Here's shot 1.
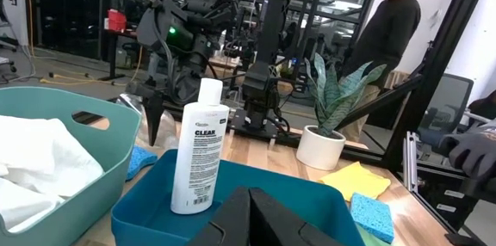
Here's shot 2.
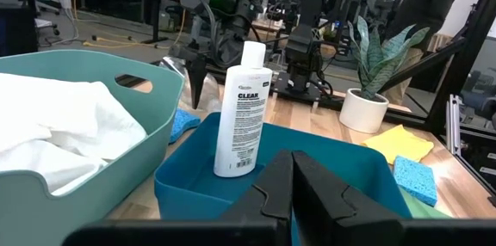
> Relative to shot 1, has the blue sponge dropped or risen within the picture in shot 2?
risen
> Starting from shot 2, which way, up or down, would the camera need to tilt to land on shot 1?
up
